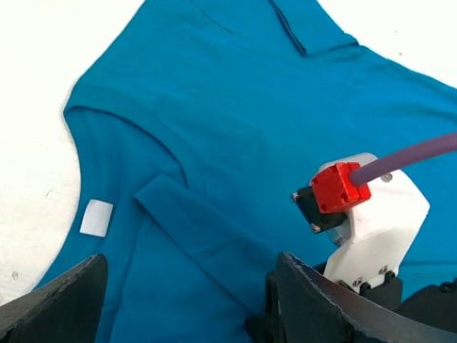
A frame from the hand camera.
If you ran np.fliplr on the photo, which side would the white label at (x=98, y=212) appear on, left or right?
right
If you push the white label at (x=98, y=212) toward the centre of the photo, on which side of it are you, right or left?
left
